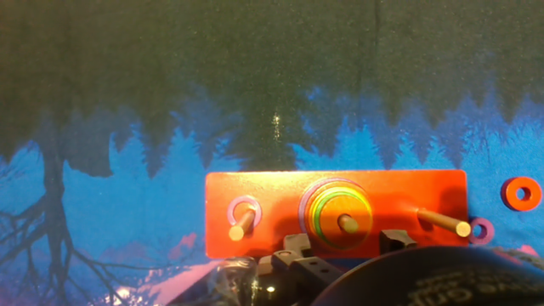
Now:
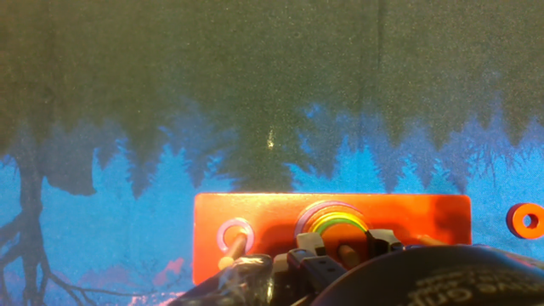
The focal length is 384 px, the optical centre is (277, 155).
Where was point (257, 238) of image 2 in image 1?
[265, 213]
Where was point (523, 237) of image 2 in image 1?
[516, 209]
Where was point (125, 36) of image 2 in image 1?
[136, 27]
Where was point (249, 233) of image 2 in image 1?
[257, 208]
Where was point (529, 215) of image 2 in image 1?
[522, 188]
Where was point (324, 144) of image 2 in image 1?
[325, 125]
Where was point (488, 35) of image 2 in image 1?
[481, 16]
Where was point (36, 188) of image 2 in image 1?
[58, 171]
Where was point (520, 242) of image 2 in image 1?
[514, 214]
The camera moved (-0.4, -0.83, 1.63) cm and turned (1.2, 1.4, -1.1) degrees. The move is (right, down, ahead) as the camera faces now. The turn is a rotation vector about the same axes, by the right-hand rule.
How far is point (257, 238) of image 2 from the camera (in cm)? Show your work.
Same point in image 1: (265, 213)
Lens distortion: small
With the camera's turn undone = (265, 213) rotated by (-1.2, -1.4, 1.1) degrees = (254, 221)
Shift in y = 221 − 238 = -17 px
Pixels from centre = 221 − 155 = 66 px
Depth = (focal length × move down − pixels from centre × move ahead) / shift = (384 × (-0.83) − 66 × 1.63) / (-17) = (-318.72 − 107.58) / (-17) = -426.3 / (-17) = 25.1 cm
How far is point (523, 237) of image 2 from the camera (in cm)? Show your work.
Same point in image 1: (516, 209)
Lens distortion: small
With the camera's turn undone = (516, 209) rotated by (-1.2, -1.4, 1.1) degrees = (503, 221)
Shift in x = 503 − 523 = -20 px
Pixels from centre = 503 − 277 = 226 px
Depth = (focal length × move right − pixels from centre × move ahead) / shift = (384 × (-0.4) − 226 × 1.63) / (-20) = (-153.6 − 368.38) / (-20) = -521.98 / (-20) = 26.1 cm
